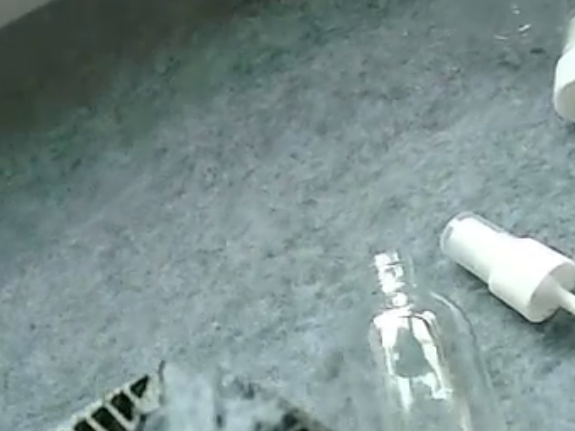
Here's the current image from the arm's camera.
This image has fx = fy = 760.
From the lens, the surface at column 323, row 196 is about 30cm away.
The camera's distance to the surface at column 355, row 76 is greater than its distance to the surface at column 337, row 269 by 4cm.
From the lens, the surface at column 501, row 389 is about 24cm away.
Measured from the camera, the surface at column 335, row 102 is 33cm away.
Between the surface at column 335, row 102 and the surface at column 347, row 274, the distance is 8cm.
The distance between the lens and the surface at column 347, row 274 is 28cm.
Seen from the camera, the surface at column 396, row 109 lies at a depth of 31cm.
